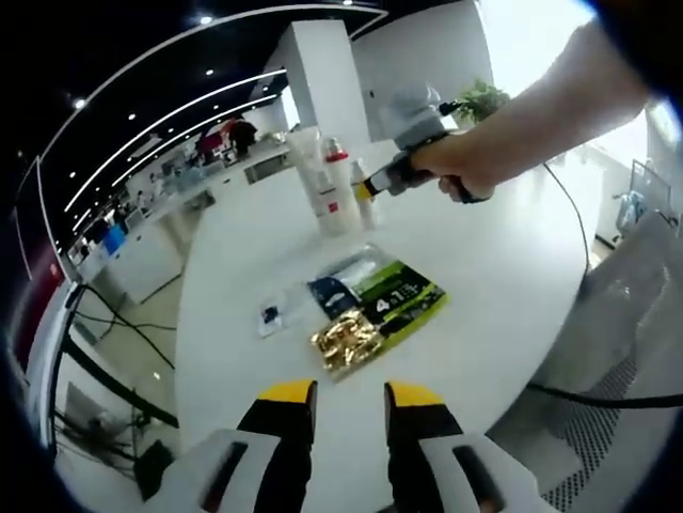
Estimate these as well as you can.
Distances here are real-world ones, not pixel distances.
How far are pixel (519, 356) and pixel (474, 177) from each other? Roughly is fine.
18 centimetres

How much distance separates the camera from pixel (519, 356)? Roughly is fine.
16 centimetres

i need the depth for pixel (273, 245)
Roughly is fine.
41 centimetres

Depth to pixel (211, 255), please. Roughly is fine.
45 centimetres

For this image, determine the depth of pixel (353, 152). Roughly is fine.
98 centimetres

depth of pixel (490, 289)
Roughly is fine.
23 centimetres

How far does pixel (474, 177) lie from the point of view of this shot? Roughly is fine.
19 centimetres

